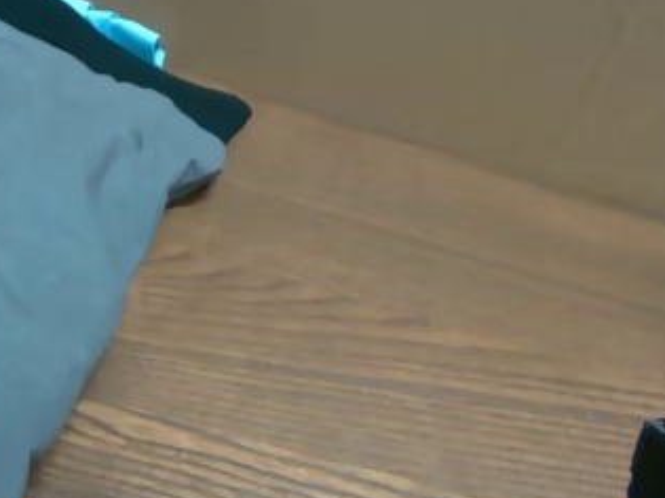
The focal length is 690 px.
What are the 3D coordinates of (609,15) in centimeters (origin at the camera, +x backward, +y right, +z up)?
(-56.0, 22.9, 19.3)

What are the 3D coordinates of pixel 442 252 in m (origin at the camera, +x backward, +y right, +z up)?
(-0.490, 0.077, -0.002)

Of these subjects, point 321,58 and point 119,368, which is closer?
point 119,368

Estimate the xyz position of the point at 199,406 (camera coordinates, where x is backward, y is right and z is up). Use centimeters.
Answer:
(-31.0, -6.0, -7.0)

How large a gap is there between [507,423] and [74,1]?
1.522ft

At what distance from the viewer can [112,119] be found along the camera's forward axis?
1.386 feet

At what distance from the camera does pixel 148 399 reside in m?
0.304

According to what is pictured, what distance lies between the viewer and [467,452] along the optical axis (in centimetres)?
34.2

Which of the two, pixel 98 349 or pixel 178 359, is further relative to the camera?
pixel 178 359

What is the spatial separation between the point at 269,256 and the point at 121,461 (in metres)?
0.170

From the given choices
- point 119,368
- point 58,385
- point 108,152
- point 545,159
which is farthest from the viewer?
point 545,159

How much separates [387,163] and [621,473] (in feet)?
0.999

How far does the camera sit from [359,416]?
33.8cm

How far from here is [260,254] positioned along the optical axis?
0.418 metres

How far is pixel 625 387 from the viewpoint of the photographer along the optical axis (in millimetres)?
428

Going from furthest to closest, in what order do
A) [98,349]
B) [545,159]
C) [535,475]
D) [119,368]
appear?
[545,159] > [535,475] > [119,368] > [98,349]

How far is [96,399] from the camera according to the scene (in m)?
0.295

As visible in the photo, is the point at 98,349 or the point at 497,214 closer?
the point at 98,349

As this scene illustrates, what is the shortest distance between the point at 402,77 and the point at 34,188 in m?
0.359

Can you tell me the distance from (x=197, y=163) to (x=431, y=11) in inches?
10.27

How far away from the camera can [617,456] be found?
0.374 meters

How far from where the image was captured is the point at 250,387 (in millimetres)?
330

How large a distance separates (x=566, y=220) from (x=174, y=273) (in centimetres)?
36.5
